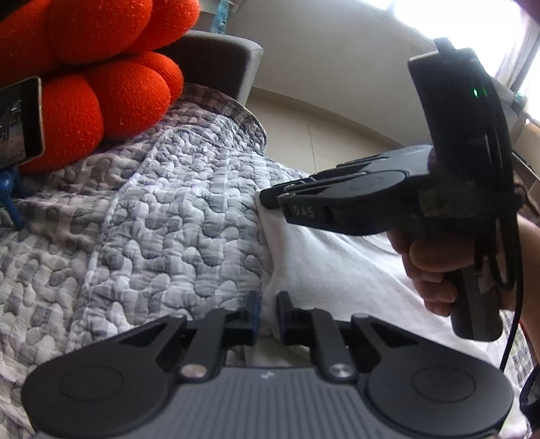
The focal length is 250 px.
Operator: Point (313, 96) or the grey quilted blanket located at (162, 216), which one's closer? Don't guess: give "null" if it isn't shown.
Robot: The grey quilted blanket located at (162, 216)
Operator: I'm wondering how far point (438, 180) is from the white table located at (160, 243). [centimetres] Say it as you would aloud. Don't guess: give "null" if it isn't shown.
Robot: null
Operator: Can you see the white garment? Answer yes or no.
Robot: Yes
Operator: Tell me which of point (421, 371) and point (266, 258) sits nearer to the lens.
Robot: Point (421, 371)
